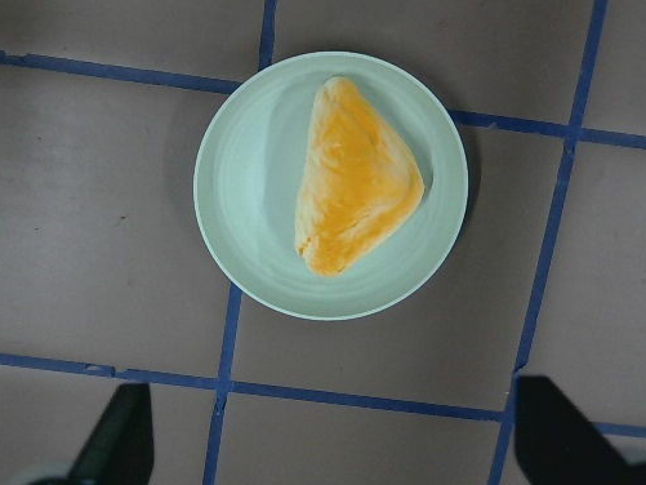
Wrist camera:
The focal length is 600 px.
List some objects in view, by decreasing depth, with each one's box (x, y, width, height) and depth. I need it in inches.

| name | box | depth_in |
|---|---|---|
| light green plate | [193, 52, 275, 268] | 17.7 |
| golden triangular pastry | [295, 76, 129, 200] | 16.3 |

